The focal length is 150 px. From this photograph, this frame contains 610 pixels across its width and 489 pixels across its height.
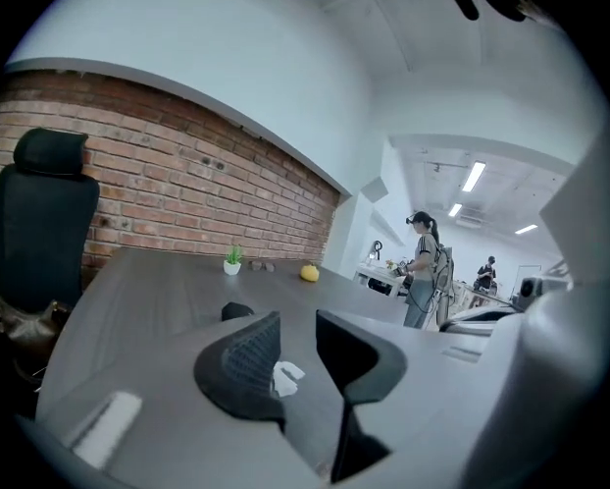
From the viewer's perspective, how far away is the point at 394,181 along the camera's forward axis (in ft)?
7.40

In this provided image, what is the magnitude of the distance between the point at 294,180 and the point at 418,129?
1.30 m

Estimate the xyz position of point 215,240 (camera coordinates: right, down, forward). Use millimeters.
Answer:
(-448, -20, 669)

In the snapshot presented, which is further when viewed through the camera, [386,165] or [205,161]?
[386,165]

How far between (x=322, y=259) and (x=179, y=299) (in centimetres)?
122.2

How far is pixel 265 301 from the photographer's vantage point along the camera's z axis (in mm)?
435

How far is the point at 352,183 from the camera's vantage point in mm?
1232

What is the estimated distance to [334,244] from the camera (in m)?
1.35

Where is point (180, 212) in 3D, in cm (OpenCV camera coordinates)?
(-54.1, -13.7, 52.1)

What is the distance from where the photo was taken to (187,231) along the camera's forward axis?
0.56 m

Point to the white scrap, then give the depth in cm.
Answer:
(283,376), 20.5 cm

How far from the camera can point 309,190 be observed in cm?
105.8

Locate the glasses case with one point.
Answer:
(236, 311)

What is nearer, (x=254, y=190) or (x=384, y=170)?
(x=254, y=190)

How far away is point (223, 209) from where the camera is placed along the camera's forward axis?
2.167 feet

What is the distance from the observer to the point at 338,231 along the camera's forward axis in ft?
4.40

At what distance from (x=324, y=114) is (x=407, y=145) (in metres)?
1.02

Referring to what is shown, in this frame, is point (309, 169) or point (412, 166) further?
point (412, 166)

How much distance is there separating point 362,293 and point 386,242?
3.00 meters

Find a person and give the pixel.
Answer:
(426, 266)
